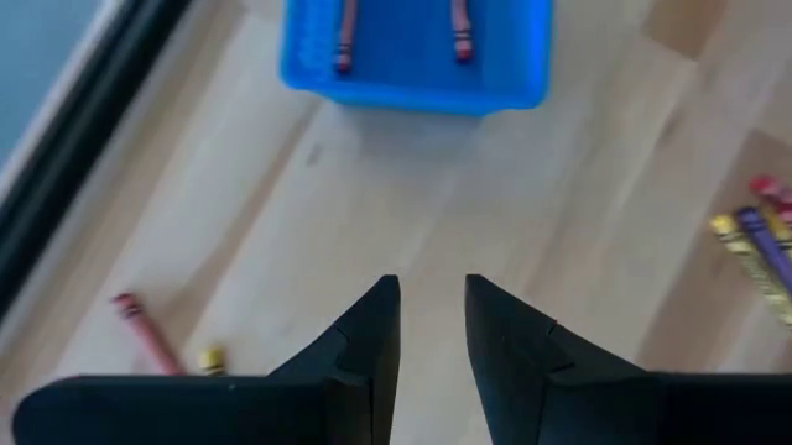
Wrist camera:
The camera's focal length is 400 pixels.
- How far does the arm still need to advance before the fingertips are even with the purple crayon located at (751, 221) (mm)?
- approx. 114 mm
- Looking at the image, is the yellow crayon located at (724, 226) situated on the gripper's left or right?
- right
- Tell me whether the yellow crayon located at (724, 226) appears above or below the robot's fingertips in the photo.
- above
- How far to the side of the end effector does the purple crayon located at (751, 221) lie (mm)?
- 188 mm right
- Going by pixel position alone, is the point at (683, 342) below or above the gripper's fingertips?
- below
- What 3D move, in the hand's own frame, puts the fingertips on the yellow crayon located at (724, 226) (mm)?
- 173 mm right, 22 mm down and 114 mm forward
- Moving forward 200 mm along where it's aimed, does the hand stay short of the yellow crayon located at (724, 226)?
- no
